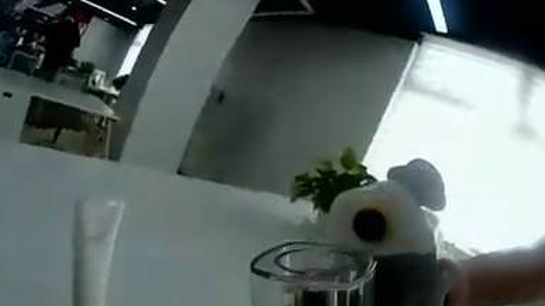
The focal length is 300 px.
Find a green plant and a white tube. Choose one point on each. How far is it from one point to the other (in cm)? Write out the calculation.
Green plant: pixel (327, 181), depth ≈ 114.4 cm
White tube: pixel (97, 255), depth ≈ 24.7 cm
Gap across the image ≈ 29.1 cm
Depth gap = 114.4 - 24.7 = 89.7 cm
Total distance = sqrt(gap across the image^2 + depth gap^2) = sqrt(29.1^2 + 89.7^2) = 94.3 cm
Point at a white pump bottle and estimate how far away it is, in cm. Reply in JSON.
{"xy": [309, 294], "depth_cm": 8.7}
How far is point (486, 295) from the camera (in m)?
0.24
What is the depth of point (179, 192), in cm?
96.3
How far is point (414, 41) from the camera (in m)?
2.56
